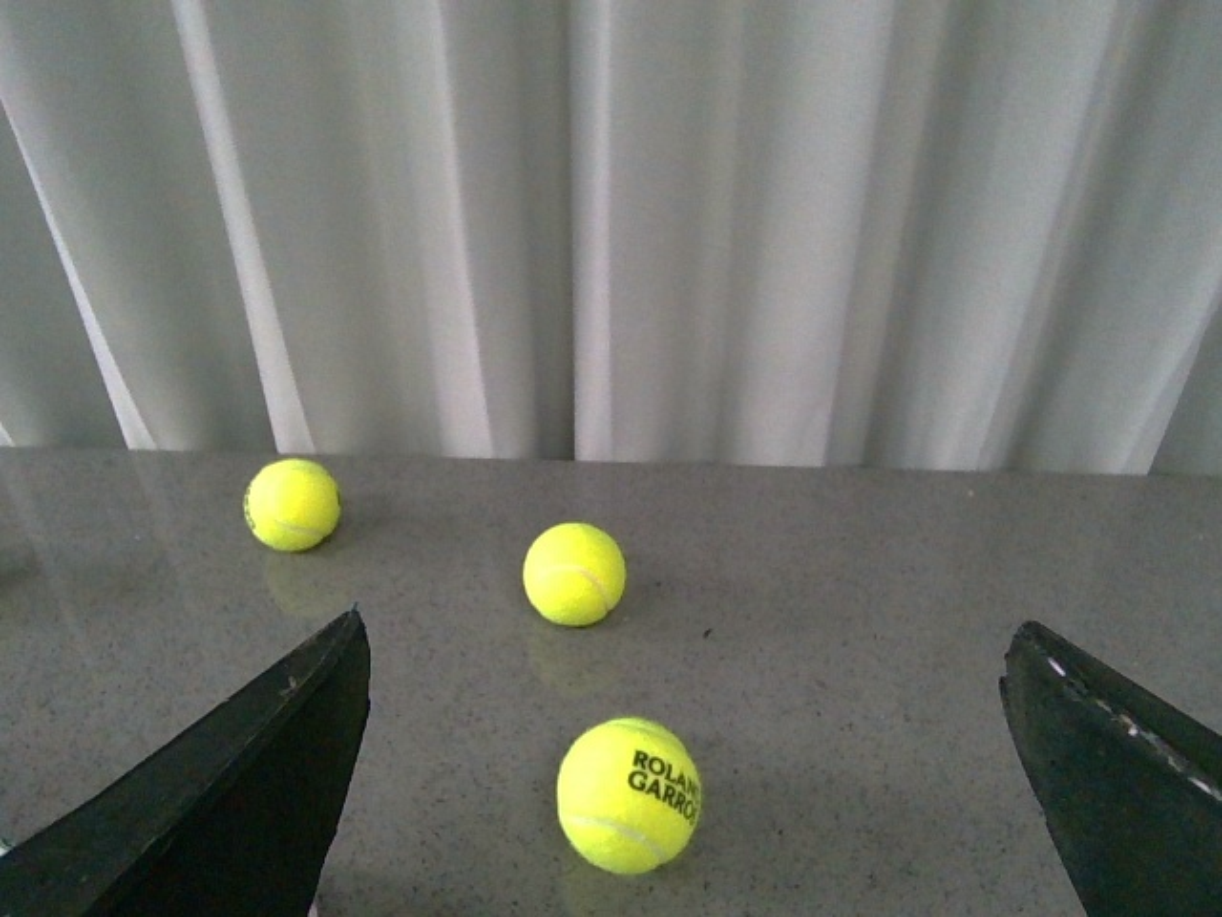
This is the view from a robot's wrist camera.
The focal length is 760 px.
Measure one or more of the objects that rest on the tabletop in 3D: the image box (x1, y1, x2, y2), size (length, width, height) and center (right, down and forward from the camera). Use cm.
yellow tennis ball: [558, 718, 703, 875]; [6.3, 4.6, 6.5]; [0.9, 16.5, 34.9] cm

